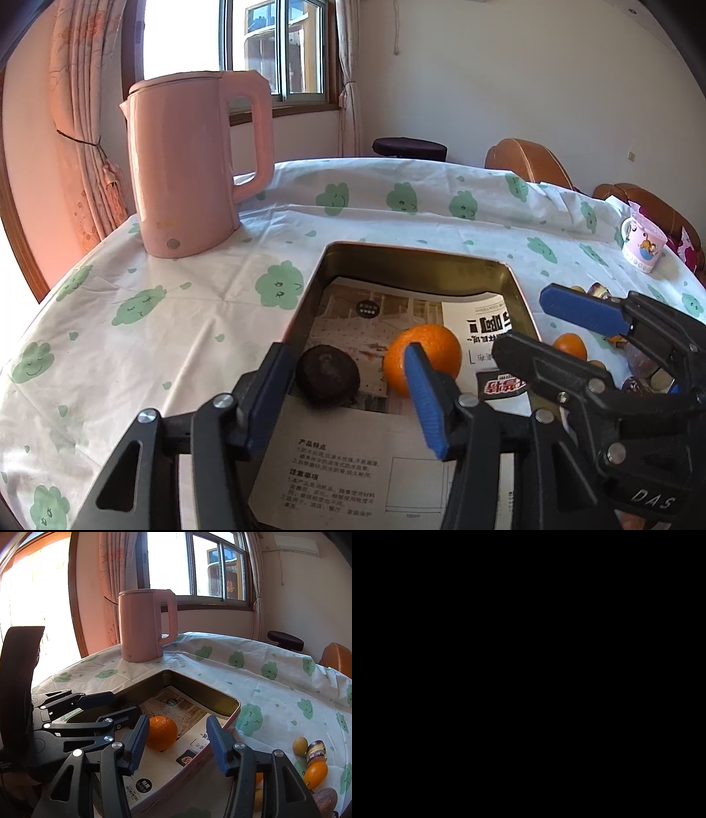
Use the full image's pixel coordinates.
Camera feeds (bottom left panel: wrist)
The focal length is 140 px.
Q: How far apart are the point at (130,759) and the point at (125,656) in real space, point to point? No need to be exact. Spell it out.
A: Thirty-nine centimetres
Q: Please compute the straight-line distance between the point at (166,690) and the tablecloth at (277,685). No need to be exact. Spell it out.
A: Twenty-five centimetres
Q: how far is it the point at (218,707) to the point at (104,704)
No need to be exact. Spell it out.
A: Seventeen centimetres
